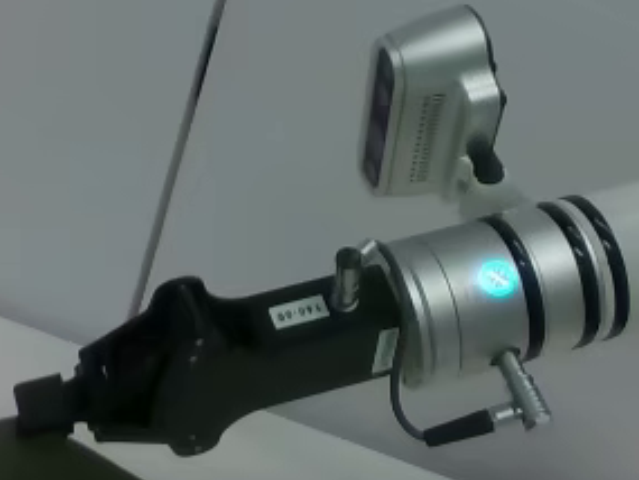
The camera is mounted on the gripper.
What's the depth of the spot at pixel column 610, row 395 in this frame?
I'd estimate 809 millimeters.
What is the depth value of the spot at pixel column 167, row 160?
Estimated at 821 millimeters.
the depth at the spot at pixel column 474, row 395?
Around 815 millimeters.
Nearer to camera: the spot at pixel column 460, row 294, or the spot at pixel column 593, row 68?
The spot at pixel column 460, row 294 is nearer.
